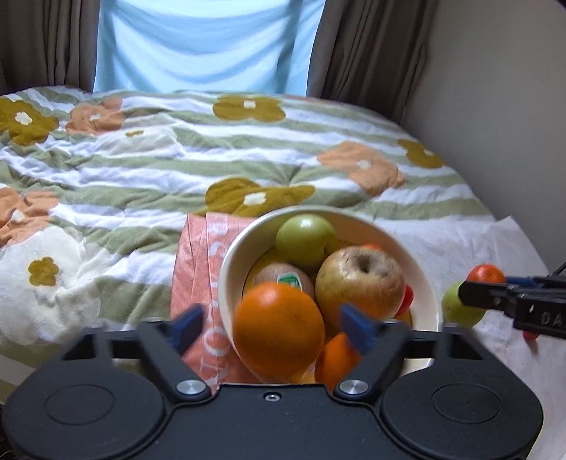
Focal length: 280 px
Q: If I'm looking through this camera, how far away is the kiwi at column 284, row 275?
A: 0.21 m
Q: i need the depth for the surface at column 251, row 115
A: 0.90 m
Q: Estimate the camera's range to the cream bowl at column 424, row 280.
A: 0.24 m
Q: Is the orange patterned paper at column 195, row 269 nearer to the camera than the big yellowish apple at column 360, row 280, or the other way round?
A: the big yellowish apple
